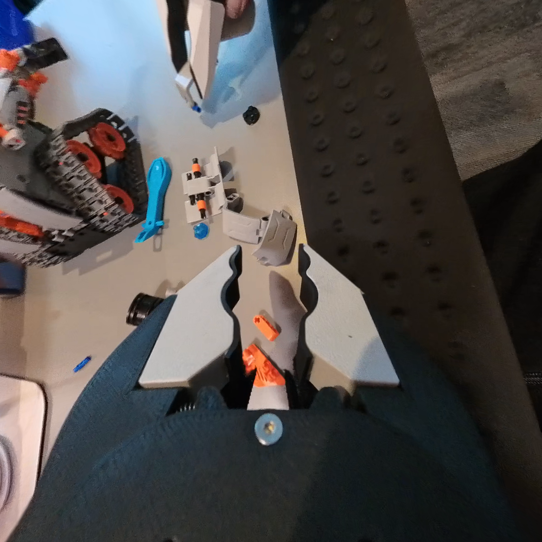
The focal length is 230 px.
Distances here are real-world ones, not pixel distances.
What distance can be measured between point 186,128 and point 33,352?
335 mm

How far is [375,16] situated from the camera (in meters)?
0.167

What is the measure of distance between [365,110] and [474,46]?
120.0 cm

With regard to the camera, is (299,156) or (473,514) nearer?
(473,514)

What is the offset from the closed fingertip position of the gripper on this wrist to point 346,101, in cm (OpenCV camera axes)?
(5.5, -10.9, 1.5)

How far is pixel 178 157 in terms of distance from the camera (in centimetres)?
24.4

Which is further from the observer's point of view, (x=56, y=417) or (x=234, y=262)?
(x=56, y=417)

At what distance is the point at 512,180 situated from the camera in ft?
0.482

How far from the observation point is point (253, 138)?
0.214 meters

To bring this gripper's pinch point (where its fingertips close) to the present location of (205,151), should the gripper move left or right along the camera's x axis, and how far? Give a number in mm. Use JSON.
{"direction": "left", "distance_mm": 67}

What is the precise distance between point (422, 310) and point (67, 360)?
359 mm

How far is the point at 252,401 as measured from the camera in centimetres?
18.2

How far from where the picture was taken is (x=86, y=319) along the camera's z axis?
26.2cm

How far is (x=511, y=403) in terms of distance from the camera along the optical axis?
0.115m

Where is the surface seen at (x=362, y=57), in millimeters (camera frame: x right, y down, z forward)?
(67, -156, 166)

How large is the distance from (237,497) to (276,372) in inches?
5.50

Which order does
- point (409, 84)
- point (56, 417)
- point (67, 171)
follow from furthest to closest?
point (56, 417), point (67, 171), point (409, 84)

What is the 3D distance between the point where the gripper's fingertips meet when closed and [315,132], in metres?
0.098

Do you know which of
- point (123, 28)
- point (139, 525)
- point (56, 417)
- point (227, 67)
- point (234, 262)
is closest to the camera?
point (139, 525)

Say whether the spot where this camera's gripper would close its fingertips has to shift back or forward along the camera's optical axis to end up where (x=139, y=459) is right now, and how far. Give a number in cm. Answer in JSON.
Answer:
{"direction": "back", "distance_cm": 10.7}

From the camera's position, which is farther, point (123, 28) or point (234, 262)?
point (123, 28)

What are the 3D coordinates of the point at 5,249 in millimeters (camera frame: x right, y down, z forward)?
(-255, -20, 218)

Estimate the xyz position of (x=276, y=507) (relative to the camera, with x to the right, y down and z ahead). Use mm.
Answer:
(1, 41, 39)

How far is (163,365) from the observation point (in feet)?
0.217

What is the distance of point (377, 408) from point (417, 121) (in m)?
0.174

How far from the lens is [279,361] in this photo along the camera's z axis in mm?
179

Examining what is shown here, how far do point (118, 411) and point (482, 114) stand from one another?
1236 mm
